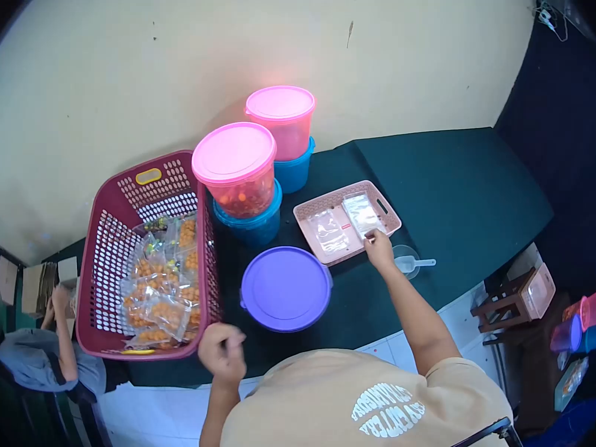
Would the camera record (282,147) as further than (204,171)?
Yes

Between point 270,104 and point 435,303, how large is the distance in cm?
91.4

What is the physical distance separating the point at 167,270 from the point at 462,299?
189.0 cm

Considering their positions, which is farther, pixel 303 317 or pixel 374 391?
pixel 303 317

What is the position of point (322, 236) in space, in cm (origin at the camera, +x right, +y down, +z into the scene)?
(8.7, 4.7, 79.9)

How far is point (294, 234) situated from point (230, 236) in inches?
8.64

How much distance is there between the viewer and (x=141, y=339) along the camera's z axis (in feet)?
1.548

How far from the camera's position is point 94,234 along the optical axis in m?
0.505

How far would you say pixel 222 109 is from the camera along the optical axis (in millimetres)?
690

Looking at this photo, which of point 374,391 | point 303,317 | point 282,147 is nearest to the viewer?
point 374,391

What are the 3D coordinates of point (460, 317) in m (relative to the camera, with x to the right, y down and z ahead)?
(1.257, 0.722, 1.325)

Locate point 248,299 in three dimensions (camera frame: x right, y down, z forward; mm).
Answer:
(-114, 176, 500)

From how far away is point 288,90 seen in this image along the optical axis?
616 millimetres

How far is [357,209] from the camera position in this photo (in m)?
0.840

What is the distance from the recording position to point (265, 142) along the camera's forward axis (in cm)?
51.2

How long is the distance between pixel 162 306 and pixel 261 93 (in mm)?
679

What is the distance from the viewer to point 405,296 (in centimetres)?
44.5

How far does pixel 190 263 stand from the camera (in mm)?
601

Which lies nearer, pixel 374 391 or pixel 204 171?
pixel 374 391

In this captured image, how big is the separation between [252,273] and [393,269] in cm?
33.9

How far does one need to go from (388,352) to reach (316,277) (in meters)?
1.156

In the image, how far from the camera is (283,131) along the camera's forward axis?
0.674m

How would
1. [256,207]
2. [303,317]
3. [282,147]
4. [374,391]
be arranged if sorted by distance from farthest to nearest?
[282,147], [256,207], [303,317], [374,391]
